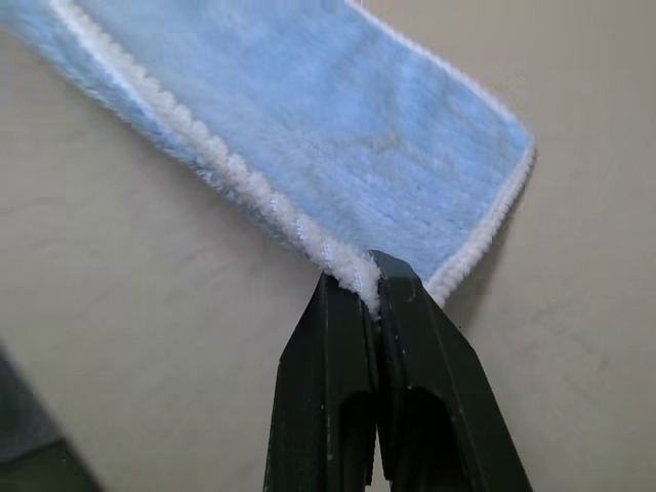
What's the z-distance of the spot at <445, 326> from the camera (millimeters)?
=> About 68 mm
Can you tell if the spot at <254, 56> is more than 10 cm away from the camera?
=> Yes
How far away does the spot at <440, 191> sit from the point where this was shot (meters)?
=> About 0.162 m
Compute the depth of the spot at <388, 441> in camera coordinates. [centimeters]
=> About 6.4 cm
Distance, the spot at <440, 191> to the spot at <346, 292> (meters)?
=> About 0.102 m
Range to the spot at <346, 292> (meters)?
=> About 0.074 m
